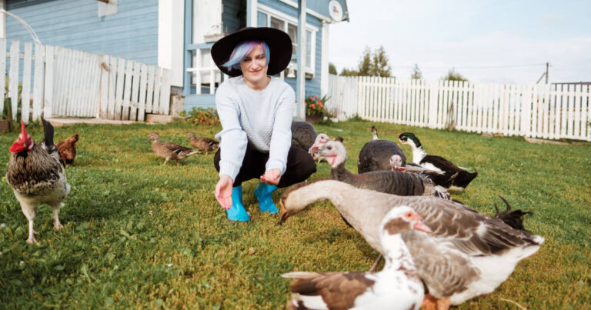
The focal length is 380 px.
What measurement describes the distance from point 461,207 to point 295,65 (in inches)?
535

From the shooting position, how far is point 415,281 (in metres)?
2.30

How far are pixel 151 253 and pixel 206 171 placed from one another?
3727 millimetres

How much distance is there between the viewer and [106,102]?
12281 millimetres

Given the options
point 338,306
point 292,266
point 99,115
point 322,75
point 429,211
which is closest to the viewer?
point 338,306

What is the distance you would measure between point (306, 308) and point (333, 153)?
7.74ft

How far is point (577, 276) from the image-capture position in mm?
3439

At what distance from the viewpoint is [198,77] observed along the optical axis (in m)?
13.8

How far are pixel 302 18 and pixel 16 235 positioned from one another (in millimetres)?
13042

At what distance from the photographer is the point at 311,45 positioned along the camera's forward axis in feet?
60.1

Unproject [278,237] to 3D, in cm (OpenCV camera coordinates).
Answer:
(-17, 86, 394)

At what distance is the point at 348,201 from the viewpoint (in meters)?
2.99

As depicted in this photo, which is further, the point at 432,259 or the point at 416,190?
the point at 416,190

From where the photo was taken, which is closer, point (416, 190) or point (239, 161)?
point (239, 161)

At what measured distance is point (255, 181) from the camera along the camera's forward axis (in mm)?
6562

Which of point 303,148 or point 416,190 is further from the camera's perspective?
point 303,148

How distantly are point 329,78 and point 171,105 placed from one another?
29.9 ft

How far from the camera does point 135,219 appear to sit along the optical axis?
13.7 ft

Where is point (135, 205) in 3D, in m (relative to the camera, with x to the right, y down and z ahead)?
(-1.97, 0.62, 4.63)

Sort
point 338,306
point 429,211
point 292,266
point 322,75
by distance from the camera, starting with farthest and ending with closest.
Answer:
point 322,75, point 292,266, point 429,211, point 338,306

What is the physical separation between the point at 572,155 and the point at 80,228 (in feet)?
44.0

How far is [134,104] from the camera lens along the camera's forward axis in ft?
42.1

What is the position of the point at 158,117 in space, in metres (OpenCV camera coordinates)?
(-4.78, -1.32, 13.23)
